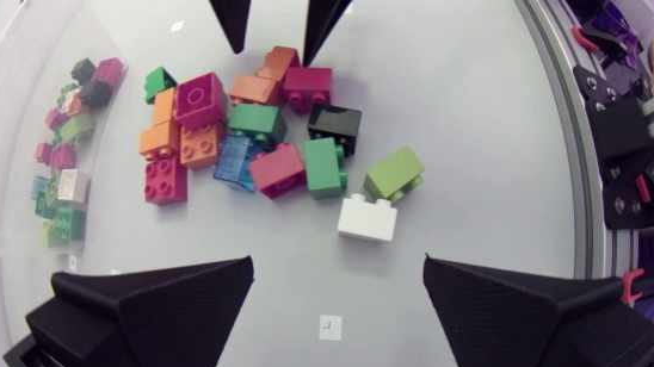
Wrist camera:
Q: depth from camera for the lime green brick located at column 393, row 175
(Unit: mm) Just the number.
A: 157
Q: depth from camera for the white brick located at column 366, row 219
(Unit: mm) Just the number.
A: 153
Q: depth from camera for the small white sticker
(Unit: mm) Just the number.
A: 170
Q: What's the biggest dimension of the white brick located at column 366, row 219? (Unit: mm) Just the number.
A: 32
Q: how wide the white brick located at column 366, row 219 is? (Unit: mm) Just the number.
A: 20
